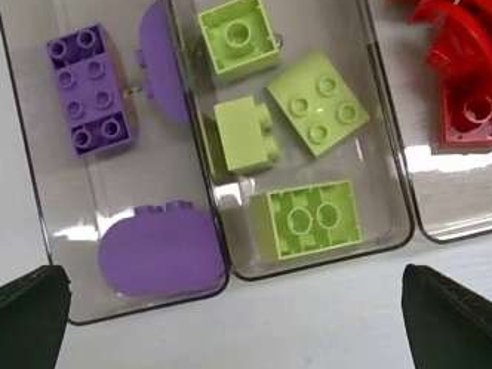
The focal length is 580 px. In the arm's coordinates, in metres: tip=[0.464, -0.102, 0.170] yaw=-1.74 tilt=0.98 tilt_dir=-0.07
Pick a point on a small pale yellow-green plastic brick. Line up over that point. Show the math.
Small pale yellow-green plastic brick: at (243, 120)
Where the gripper would land: (282, 269)
Offset right in the image ≈ -0.015 m
Offset up in the image ≈ 0.068 m
Image right, in the arm's axes = (cos(yaw), sin(yaw)) = (cos(-1.74), sin(-1.74)) = (-0.168, -0.986)
Image up, in the arm's axes = (-sin(yaw), cos(yaw)) = (0.986, -0.168)
Move = offset right × image right + offset up × image up = -0.015 × (-0.168, -0.986) + 0.068 × (0.986, -0.168) = (0.070, 0.003) m
New position = tip + move = (0.464, -0.102) + (0.070, 0.003) = (0.534, -0.099) m
Distance to move = √(0.070² + 0.003²) = 0.070 m
Already lined up (within 0.02 m)? 0.070 ≥ 0.02, so no
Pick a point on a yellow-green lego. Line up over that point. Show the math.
Yellow-green lego: at (313, 94)
Where the gripper would land: (282, 269)
Offset right in the image ≈ 0.017 m
Offset up in the image ≈ 0.082 m
Image right, in the arm's axes = (cos(yaw), sin(yaw)) = (cos(-1.74), sin(-1.74)) = (-0.168, -0.986)
Image up, in the arm's axes = (-sin(yaw), cos(yaw)) = (0.986, -0.168)
Move = offset right × image right + offset up × image up = 0.017 × (-0.168, -0.986) + 0.082 × (0.986, -0.168) = (0.078, -0.031) m
New position = tip + move = (0.464, -0.102) + (0.078, -0.031) = (0.542, -0.133) m
Distance to move = √(0.078² + (-0.031)²) = 0.084 m
Already lined up (within 0.02 m)? 0.084 ≥ 0.02, so no
